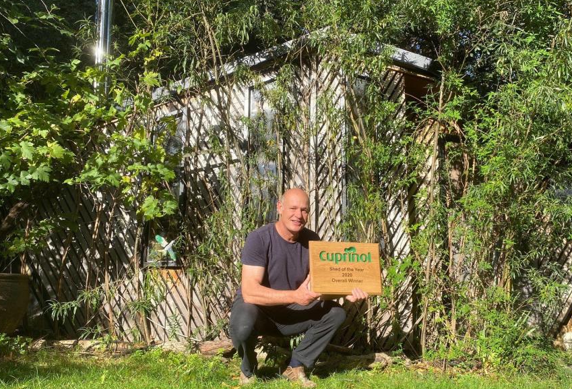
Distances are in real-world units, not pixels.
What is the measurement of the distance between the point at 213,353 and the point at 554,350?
2766mm

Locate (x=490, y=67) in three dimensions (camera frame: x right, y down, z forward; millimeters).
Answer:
(1848, -1143, 5366)

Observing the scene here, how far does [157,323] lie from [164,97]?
217 centimetres

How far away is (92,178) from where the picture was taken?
5269 millimetres

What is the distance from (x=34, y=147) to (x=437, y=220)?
3.42 m

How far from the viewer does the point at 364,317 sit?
507cm

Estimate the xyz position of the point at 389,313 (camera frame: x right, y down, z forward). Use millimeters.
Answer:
(888, 1021, 5141)

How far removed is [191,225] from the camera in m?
5.94

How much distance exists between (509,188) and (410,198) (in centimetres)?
124

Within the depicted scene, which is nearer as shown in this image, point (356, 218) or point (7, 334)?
point (356, 218)

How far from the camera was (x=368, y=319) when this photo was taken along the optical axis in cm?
503

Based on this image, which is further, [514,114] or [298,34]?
[298,34]

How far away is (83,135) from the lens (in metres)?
5.66

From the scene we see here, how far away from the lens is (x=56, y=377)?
3.84 metres

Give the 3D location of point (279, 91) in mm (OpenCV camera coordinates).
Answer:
(-52, -884, 5138)

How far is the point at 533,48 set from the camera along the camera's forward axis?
15.3 feet

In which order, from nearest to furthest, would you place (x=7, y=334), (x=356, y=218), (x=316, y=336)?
(x=316, y=336) < (x=356, y=218) < (x=7, y=334)

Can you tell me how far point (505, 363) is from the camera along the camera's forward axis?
4.30 m

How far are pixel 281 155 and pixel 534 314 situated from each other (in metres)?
3.12

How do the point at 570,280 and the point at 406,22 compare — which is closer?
the point at 406,22

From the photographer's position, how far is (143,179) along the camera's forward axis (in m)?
5.46

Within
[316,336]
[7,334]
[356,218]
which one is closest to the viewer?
[316,336]

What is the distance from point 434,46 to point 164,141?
9.18ft
